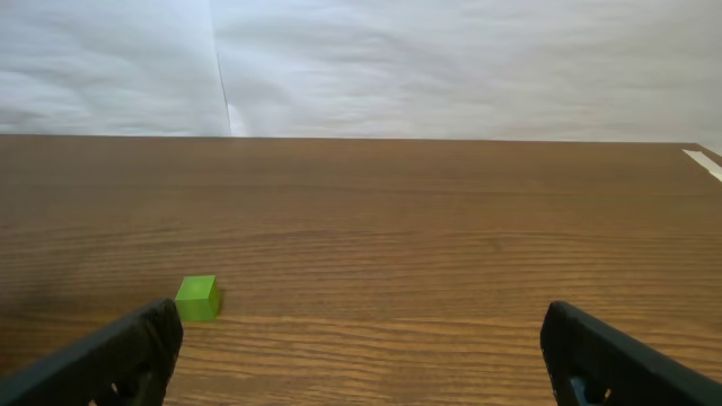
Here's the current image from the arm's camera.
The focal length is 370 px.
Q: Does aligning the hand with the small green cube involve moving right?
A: No.
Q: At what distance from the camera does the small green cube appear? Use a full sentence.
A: The distance between the camera and the small green cube comes out to 11.7 in.
